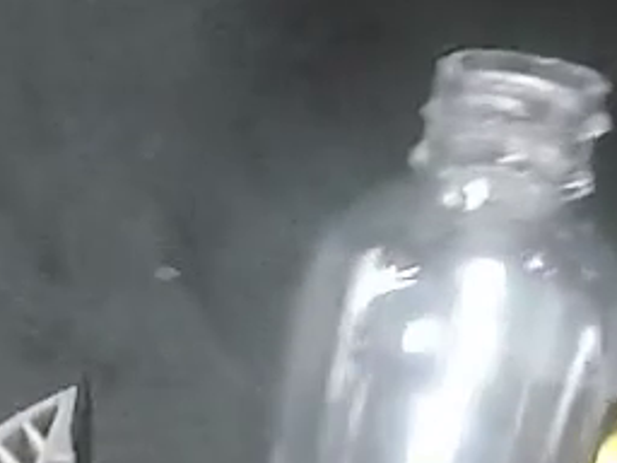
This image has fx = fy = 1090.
the spot at pixel 143,367 depth estimate: 17.1 cm
the spot at pixel 302,107 distance from viewpoint: 15.1 cm
the spot at pixel 408,153 distance from viewpoint: 15.0 cm
the spot at pixel 25,321 to the spot at pixel 372,165 dist: 6.3 cm
